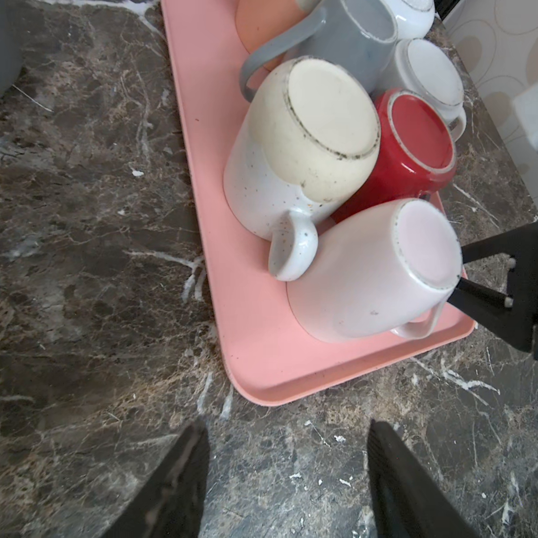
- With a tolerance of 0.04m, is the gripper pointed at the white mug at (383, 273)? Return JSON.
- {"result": false}
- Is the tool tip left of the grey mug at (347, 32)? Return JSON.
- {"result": true}
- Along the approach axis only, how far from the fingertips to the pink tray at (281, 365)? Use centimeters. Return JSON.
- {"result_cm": 10.5}
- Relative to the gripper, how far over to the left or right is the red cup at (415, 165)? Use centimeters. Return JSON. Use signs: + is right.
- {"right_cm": 9.3}
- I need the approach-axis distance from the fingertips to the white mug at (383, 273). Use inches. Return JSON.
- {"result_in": 3.3}
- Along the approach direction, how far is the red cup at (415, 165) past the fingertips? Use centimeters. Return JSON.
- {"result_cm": 15.9}
